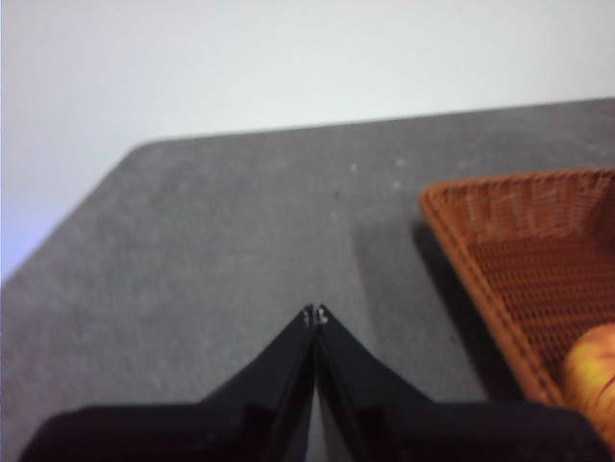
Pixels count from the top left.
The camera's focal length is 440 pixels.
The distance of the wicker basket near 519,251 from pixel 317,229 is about 20 centimeters.
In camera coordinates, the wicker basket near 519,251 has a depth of 39 centimeters.
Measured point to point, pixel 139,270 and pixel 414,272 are 26 centimeters apart.
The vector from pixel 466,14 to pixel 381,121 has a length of 20 centimeters.
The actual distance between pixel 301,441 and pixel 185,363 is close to 24 centimeters.
